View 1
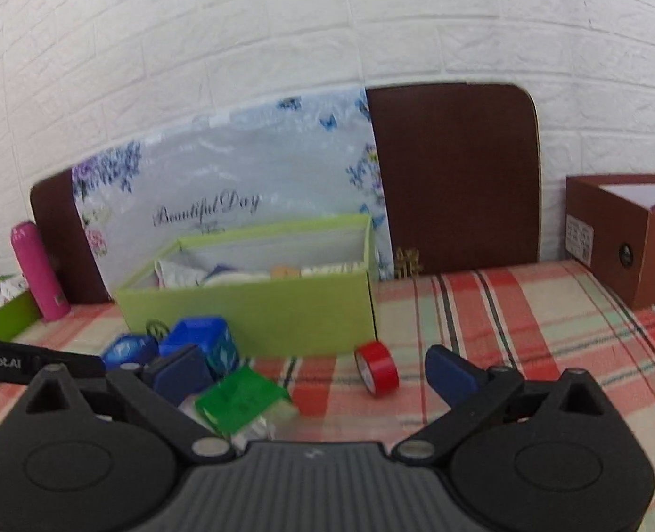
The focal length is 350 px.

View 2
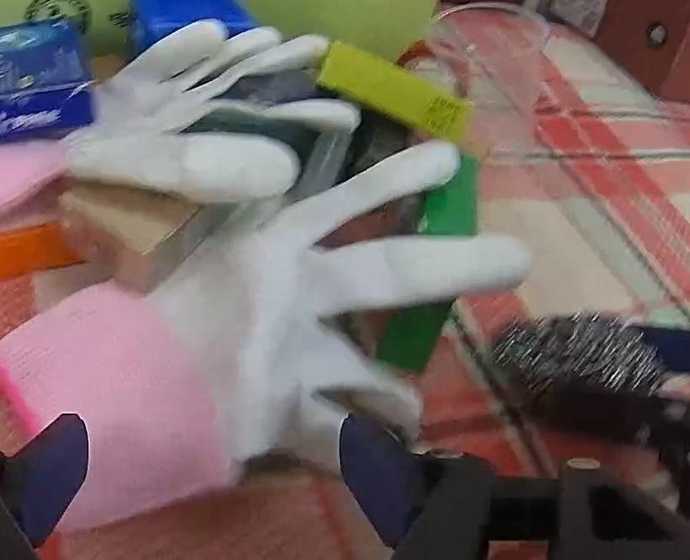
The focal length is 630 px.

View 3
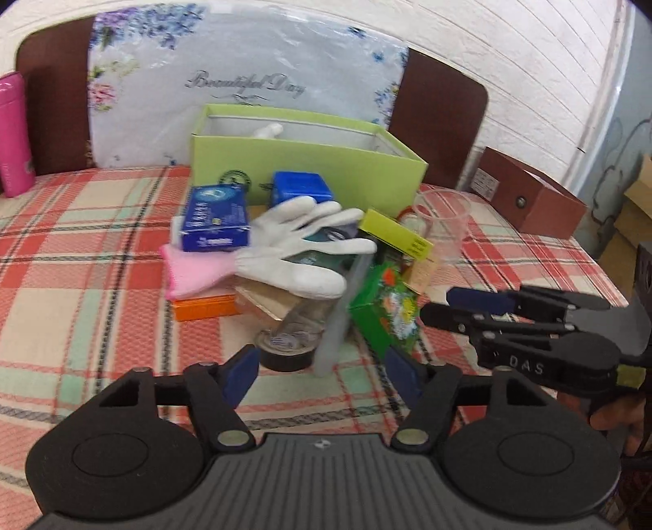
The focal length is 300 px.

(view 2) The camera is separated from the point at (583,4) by 0.584 meters.
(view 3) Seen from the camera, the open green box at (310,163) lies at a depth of 0.315 meters.
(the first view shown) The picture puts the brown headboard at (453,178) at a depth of 0.404 meters.
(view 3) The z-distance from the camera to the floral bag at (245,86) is 0.366 meters.
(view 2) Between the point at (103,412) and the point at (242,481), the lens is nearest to the point at (103,412).
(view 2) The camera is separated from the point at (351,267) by 0.182 meters.
